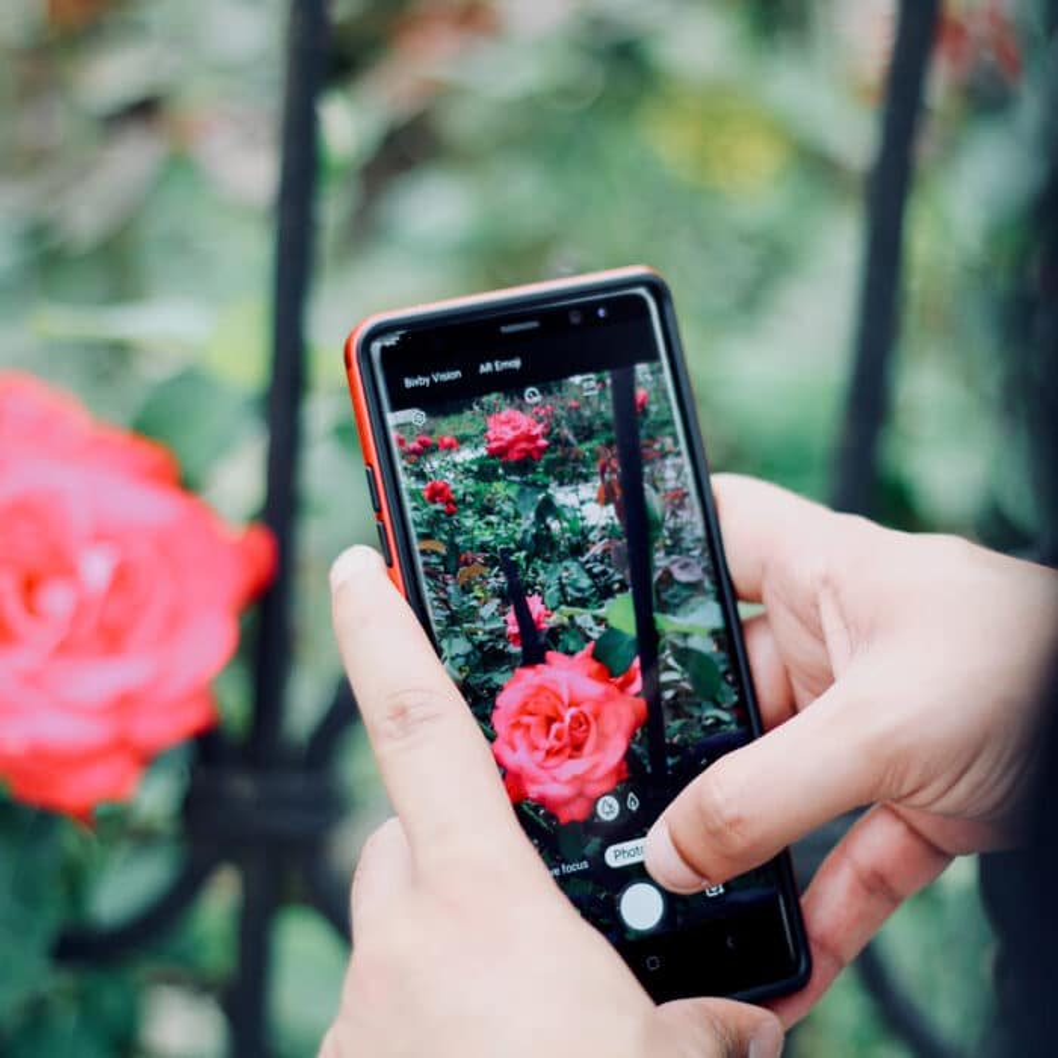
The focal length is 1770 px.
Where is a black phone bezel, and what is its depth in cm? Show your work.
Pixel: (709, 511)
Opposite edges: (491, 300), (782, 995)
Apparent size = sqrt((782 - 491)**2 + (995 - 300)**2) = 753 px
Physical size ~ 16.0 cm
Depth = focal length * physical size / apparent size = 1770 * 16.0 / 753 = 37.6 cm
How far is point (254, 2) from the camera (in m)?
0.488
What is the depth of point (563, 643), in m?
0.374
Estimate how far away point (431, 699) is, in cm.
32.8
